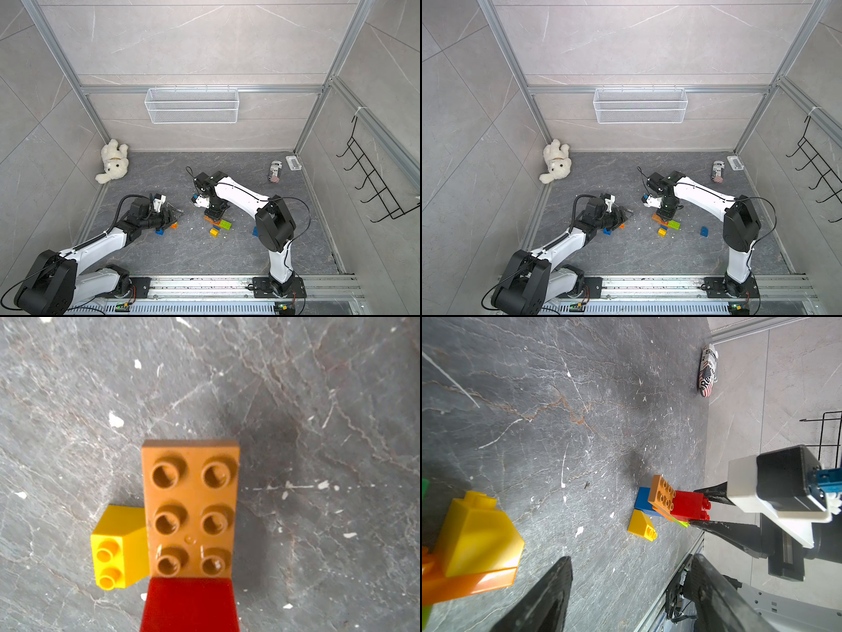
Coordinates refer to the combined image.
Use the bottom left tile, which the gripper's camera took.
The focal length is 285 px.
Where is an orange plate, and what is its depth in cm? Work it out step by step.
Pixel: (190, 506)
Opposite edges: (145, 508), (235, 510)
Size in the image = sqrt((235 - 145)^2 + (510 - 508)^2) = 90 px
Real size: about 3.1 cm
Depth = focal length * real size / size in the image = 285 * 3.1 / 90 = 9.8 cm
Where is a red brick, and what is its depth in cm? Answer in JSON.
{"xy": [188, 624], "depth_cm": 9.0}
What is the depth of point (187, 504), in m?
0.096
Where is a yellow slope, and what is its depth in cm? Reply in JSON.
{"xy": [119, 550], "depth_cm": 14.0}
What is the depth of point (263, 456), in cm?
14.5
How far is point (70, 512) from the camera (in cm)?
16.5
